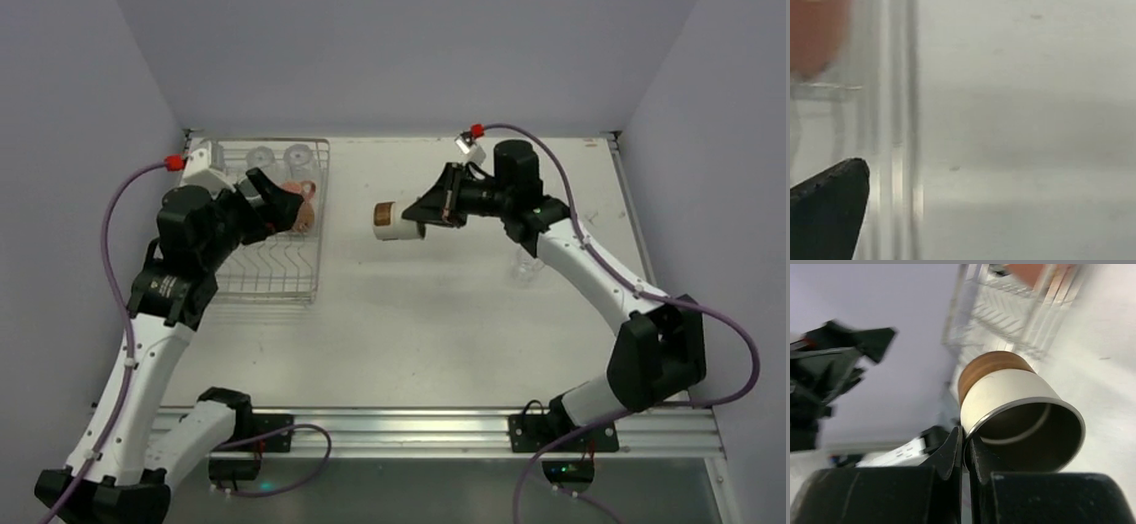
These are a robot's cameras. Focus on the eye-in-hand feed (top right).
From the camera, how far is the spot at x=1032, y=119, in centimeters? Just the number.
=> 52.4
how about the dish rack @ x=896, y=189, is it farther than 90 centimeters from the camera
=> no
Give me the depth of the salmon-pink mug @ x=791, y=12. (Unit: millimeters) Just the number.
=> 328
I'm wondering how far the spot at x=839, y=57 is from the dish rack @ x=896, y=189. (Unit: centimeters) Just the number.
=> 12.4
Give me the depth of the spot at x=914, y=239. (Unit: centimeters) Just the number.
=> 44.4
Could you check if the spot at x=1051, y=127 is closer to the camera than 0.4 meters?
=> no
